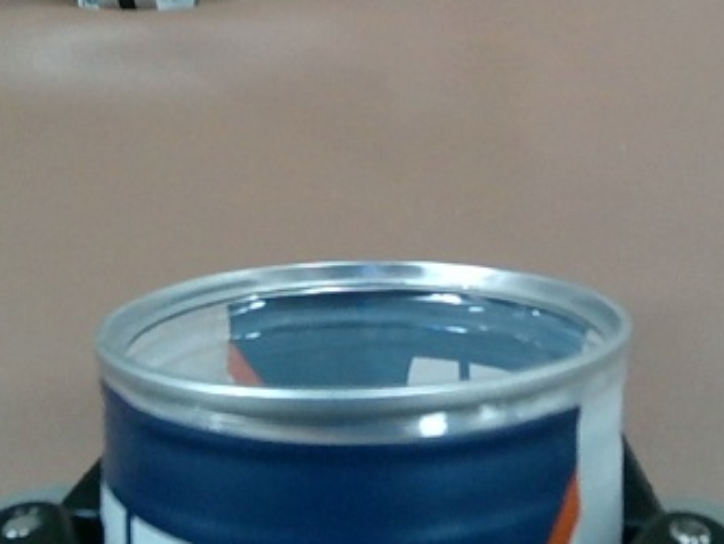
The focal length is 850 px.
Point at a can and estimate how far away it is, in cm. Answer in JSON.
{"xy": [366, 455], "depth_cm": 9.9}
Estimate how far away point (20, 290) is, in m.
0.429
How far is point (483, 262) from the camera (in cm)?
44.6
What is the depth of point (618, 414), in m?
0.132
